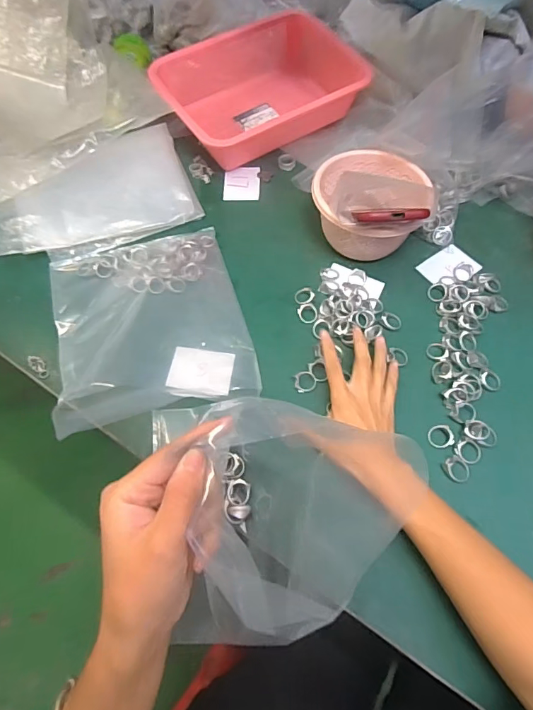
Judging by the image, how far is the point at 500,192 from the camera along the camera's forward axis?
67.0 cm

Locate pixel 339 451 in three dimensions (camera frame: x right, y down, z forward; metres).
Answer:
(0.073, 0.094, 0.445)

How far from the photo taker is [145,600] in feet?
0.801

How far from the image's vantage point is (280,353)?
0.551 meters

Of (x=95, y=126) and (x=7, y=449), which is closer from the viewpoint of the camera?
(x=95, y=126)

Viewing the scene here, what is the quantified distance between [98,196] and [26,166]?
0.111 metres

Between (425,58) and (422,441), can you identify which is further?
(425,58)

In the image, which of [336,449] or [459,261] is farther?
[459,261]

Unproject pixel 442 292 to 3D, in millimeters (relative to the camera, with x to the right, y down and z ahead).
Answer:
(228, -82, 572)

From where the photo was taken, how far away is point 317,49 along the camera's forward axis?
2.338 ft

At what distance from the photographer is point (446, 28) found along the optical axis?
0.674 m

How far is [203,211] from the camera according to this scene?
2.096 ft

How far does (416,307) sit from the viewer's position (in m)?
0.567

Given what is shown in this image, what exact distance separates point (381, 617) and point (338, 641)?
0.597 feet

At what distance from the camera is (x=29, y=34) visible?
648 mm

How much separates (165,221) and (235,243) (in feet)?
0.330

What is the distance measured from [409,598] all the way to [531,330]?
0.356 m

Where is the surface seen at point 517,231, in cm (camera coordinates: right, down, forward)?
(37.0, -18.3, 64.4)

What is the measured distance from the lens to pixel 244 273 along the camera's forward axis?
0.604 meters

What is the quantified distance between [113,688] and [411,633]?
0.266 m

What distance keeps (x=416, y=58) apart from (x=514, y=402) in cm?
55.4

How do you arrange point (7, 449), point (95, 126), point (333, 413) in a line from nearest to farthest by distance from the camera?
point (333, 413) → point (95, 126) → point (7, 449)

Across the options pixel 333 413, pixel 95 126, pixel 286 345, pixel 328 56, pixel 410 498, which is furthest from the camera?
pixel 328 56
